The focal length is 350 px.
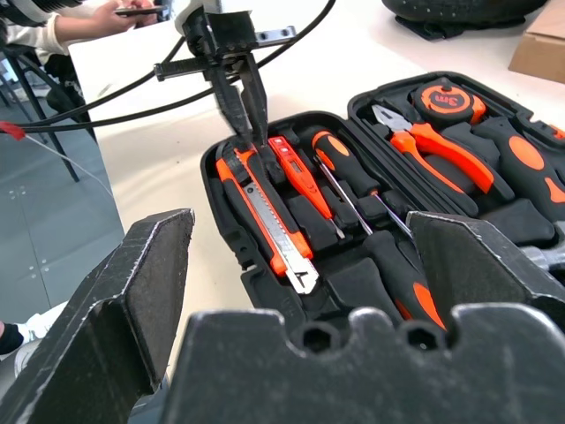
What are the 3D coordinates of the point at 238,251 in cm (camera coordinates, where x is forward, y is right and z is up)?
(24.0, -2.7, -2.7)

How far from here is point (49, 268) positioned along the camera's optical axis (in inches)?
47.51

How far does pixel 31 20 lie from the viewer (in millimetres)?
275

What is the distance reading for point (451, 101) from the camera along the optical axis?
328 millimetres

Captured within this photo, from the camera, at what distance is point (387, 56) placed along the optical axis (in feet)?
1.475

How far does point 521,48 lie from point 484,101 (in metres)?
0.129

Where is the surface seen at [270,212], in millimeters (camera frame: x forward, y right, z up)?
(260, -6, -1)

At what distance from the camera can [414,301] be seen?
0.689ft

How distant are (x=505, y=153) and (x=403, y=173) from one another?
0.084 meters

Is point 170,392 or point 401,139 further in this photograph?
point 401,139

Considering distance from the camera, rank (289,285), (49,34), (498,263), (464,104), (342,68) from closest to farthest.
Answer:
(498,263), (289,285), (464,104), (342,68), (49,34)

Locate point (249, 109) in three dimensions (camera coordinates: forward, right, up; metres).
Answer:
(0.292, -0.024, 0.085)

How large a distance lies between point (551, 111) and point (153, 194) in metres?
0.402

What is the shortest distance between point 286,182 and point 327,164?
0.130 feet

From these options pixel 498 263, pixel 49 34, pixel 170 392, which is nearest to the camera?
pixel 170 392

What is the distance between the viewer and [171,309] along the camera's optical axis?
0.080m

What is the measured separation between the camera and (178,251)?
9.0 cm

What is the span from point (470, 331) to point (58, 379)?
59 mm

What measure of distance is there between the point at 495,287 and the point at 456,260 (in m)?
0.013

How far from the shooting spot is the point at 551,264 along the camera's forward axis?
0.222m

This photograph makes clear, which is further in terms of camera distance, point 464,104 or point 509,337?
point 464,104

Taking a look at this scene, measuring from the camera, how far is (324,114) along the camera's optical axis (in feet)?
1.090

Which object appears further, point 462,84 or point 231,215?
point 462,84
